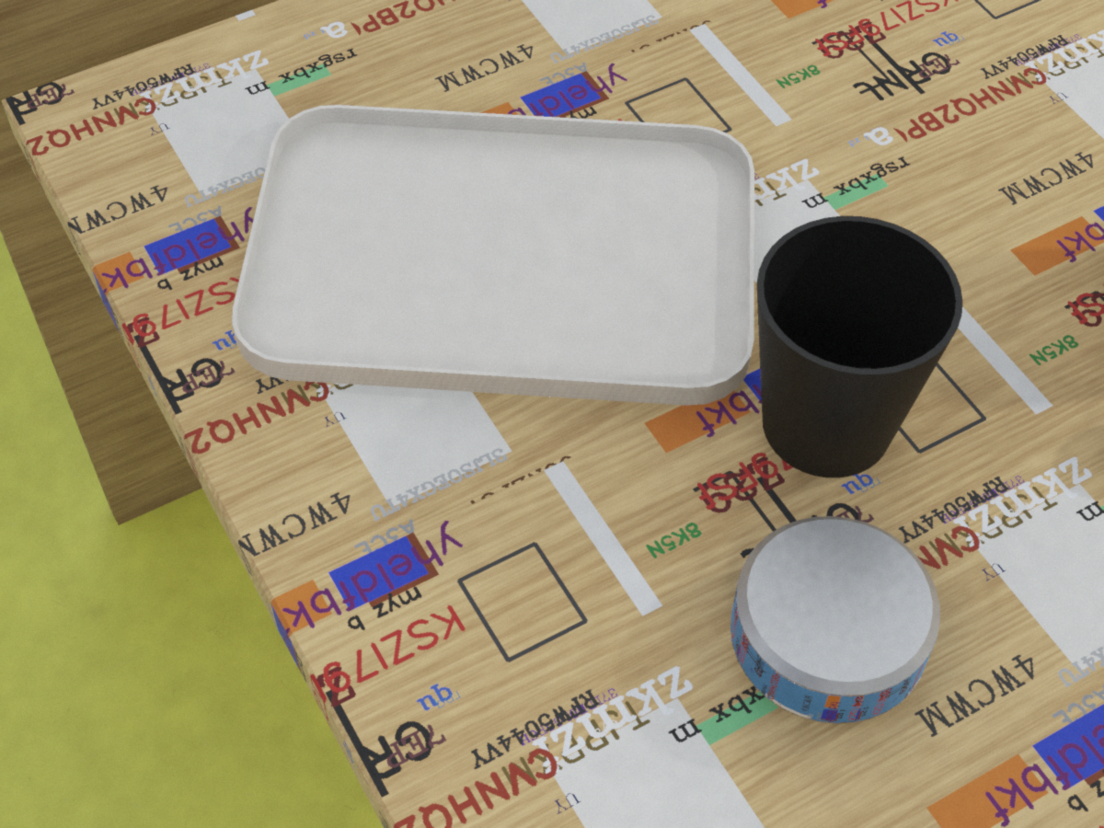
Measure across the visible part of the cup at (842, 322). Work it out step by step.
Real size ≈ 11.7 cm
Edges: (771, 446), (899, 226)
Apparent size = √((899 − 771)² + (446 − 226)²) = 255 px
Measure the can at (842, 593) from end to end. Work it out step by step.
Real size ≈ 8.7 cm
Edges: (793, 713), (871, 525)
Apparent size = √((871 − 793)² + (713 − 525)²) = 204 px
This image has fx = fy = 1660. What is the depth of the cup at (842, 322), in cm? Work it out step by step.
Depth = focal length × real size ÷ apparent size = 1660 × 11.7 ÷ 255 = 76.2 cm
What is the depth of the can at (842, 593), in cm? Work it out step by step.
Depth = focal length × real size ÷ apparent size = 1660 × 8.7 ÷ 204 = 70.8 cm
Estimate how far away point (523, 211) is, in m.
0.86
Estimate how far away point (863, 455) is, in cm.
75.3
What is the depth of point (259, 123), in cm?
89.9
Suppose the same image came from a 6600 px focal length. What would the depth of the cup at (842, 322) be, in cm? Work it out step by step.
Depth = focal length × real size ÷ apparent size = 6600 × 11.7 ÷ 255 = 302.8 cm
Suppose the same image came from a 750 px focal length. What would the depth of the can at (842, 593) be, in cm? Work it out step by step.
Depth = focal length × real size ÷ apparent size = 750 × 8.7 ÷ 204 = 32.0 cm
